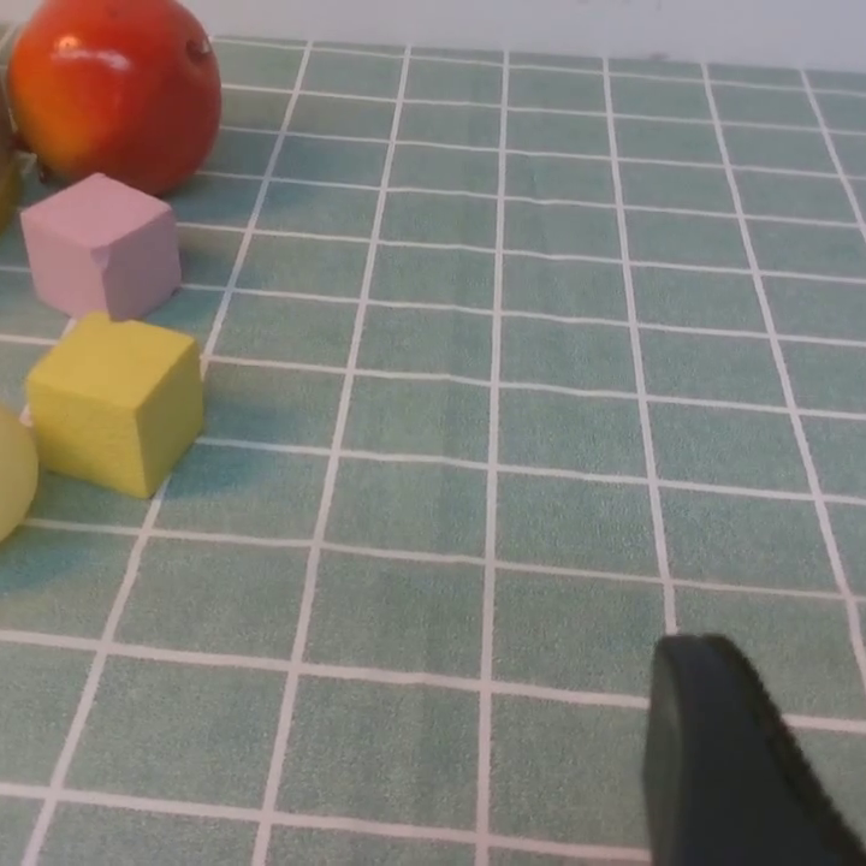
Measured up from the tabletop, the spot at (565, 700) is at zero millimetres.
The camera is two hundred twenty-eight millimetres above the tabletop.
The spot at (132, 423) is thirty millimetres above the tabletop.
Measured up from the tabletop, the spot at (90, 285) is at nineteen millimetres.
